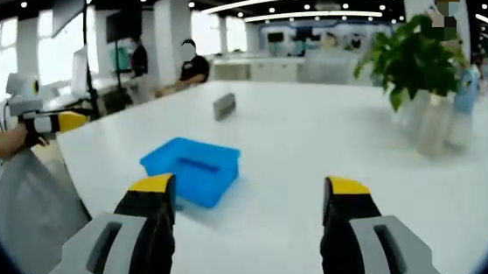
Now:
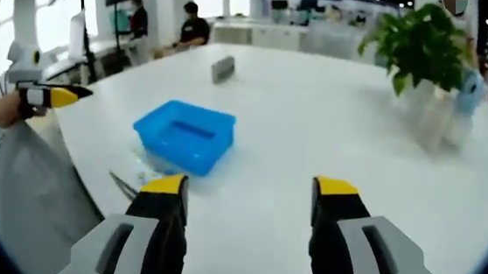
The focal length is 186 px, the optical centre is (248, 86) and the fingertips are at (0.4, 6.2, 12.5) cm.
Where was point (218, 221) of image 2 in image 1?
[227, 249]
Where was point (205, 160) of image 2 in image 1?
[211, 193]
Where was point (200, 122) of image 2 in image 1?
[205, 158]
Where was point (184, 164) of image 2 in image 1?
[191, 198]
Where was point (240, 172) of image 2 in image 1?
[247, 202]
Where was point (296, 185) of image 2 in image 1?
[302, 210]
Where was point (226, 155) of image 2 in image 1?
[231, 187]
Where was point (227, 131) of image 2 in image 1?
[232, 165]
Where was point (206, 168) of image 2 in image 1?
[213, 201]
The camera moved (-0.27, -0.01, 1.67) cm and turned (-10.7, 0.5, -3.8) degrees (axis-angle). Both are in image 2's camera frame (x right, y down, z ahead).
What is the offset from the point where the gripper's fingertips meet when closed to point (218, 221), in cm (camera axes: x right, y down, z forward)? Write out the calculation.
Match in image 1: (227, 249)
Lens distortion: too large to triangulate
Depth ≈ 19.0 cm
Right of the camera ≈ -3.9 cm
Down from the camera ≈ 17.4 cm
From the fingertips = (right, down, depth) − fingertips = (-3.9, 17.4, 19.0) − (0.4, 6.2, 12.5) = (-4.3, 11.2, 6.5) cm
If I closed now, would that point be between the fingertips? no
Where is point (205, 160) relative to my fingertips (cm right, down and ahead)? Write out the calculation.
Match in image 1: (211, 193)
Lens distortion: too large to triangulate
Depth ≈ 25.1 cm
Right of the camera ≈ -6.3 cm
Down from the camera ≈ 10.9 cm
From the fingertips = (right, down, depth) − fingertips = (-6.3, 10.9, 25.1) − (0.4, 6.2, 12.5) = (-6.7, 4.7, 12.6) cm
If I closed now, would that point be between the fingertips? no
